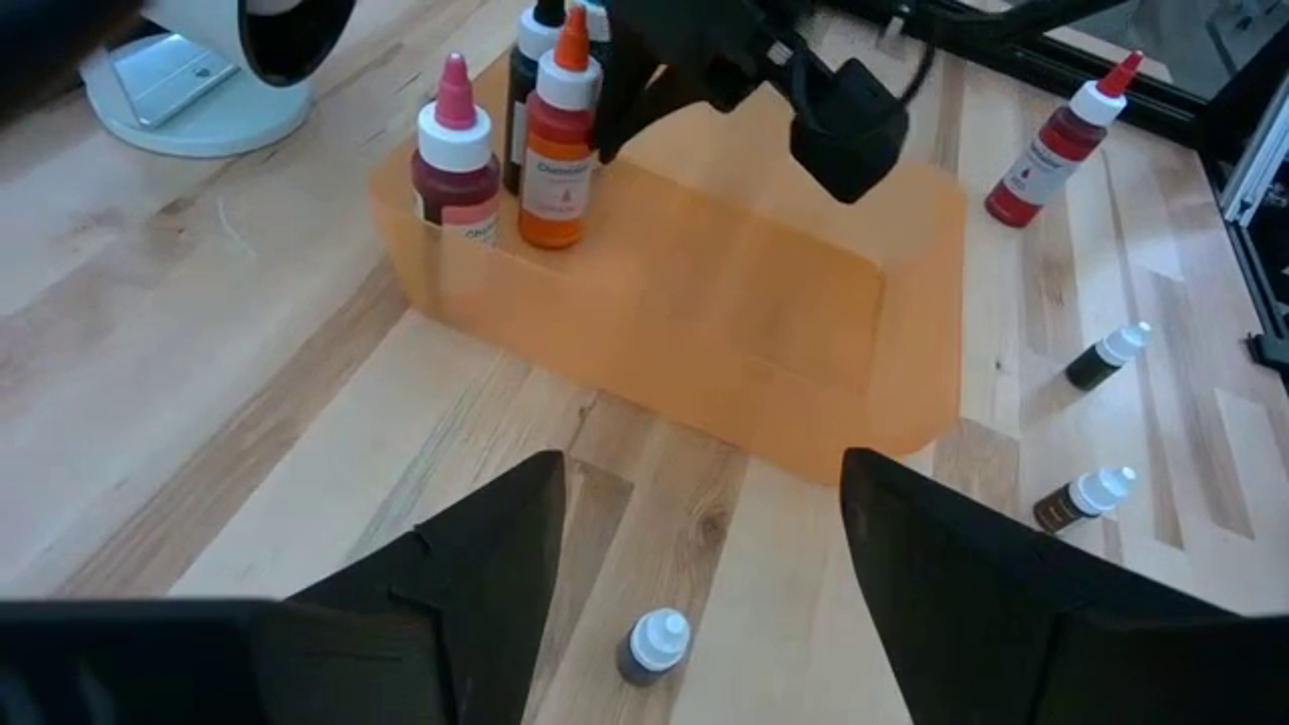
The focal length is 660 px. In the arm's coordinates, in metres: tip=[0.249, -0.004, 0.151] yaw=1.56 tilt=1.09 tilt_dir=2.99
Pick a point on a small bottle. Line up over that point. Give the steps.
Small bottle: at (655, 645)
Spot straight below the gripper: (565, 714)
Error right in the image ≈ 0.022 m
Error up in the image ≈ 0.012 m
Image right, in the arm's axes = (cos(yaw), sin(yaw)) = (cos(1.56), sin(1.56)) = (0.011, 1.000)
Image up, in the arm's axes = (-sin(yaw), cos(yaw)) = (-1.000, 0.011)
Move = error right * image right + error up * image up = 0.022 * (0.011, 1.000) + 0.012 * (-1.000, 0.011) = (-0.012, 0.022) m
Goal = tip + move = (0.249, -0.004) + (-0.012, 0.022) = (0.237, 0.018) m
Length of the move = sqrt((-0.012)^2 + 0.022^2) = 0.025 m
Lined up before moving (within 0.02 m)? 0.025 >= 0.02, so no
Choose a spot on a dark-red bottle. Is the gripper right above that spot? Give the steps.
Dark-red bottle: at (454, 166)
Spot straight below the gripper: (565, 714)
Error right in the image ≈ -0.072 m
Error up in the image ≈ 0.162 m
Image right, in the arm's axes = (cos(yaw), sin(yaw)) = (cos(1.56), sin(1.56)) = (0.011, 1.000)
Image up, in the arm's axes = (-sin(yaw), cos(yaw)) = (-1.000, 0.011)
Move = error right * image right + error up * image up = -0.072 * (0.011, 1.000) + 0.162 * (-1.000, 0.011) = (-0.163, -0.070) m
Goal = tip + move = (0.249, -0.004) + (-0.163, -0.070) = (0.086, -0.074) m
Length of the move = sqrt((-0.163)^2 + (-0.070)^2) = 0.177 m
Lined up (within 0.02 m)? 0.177 >= 0.02, so no
